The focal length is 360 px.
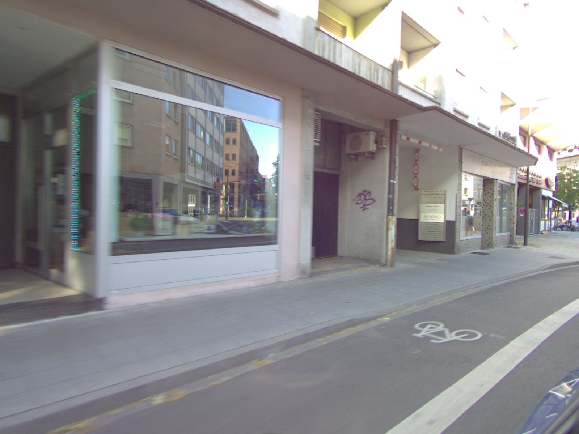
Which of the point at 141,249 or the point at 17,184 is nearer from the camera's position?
the point at 141,249

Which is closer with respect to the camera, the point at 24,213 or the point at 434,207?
the point at 24,213

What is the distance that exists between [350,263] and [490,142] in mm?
7512

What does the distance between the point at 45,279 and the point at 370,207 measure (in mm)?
7596

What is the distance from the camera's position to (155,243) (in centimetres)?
510

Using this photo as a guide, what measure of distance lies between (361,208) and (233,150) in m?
3.87

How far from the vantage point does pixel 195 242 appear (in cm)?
558

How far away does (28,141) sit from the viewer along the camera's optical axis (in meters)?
6.50

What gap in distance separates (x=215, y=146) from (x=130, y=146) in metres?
2.55

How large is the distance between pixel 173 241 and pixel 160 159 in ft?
19.2

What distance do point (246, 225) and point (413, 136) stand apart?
22.5ft

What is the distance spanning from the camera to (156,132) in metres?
10.3

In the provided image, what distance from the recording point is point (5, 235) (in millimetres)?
6508

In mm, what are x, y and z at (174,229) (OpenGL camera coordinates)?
(-1933, -203, -5936)

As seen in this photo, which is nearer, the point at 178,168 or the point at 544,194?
the point at 178,168

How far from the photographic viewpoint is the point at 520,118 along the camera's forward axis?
22.4 meters

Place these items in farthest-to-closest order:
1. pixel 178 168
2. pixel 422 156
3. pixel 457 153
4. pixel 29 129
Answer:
pixel 422 156 → pixel 457 153 → pixel 178 168 → pixel 29 129

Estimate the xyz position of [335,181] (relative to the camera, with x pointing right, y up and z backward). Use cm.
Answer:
(130, 99, -1029)

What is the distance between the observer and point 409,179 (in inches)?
565

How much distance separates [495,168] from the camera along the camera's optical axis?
15.6m

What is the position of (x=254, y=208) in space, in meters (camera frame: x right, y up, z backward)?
(-0.68, 0.16, -6.94)

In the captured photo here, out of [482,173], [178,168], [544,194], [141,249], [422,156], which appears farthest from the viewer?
[544,194]

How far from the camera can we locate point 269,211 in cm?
714
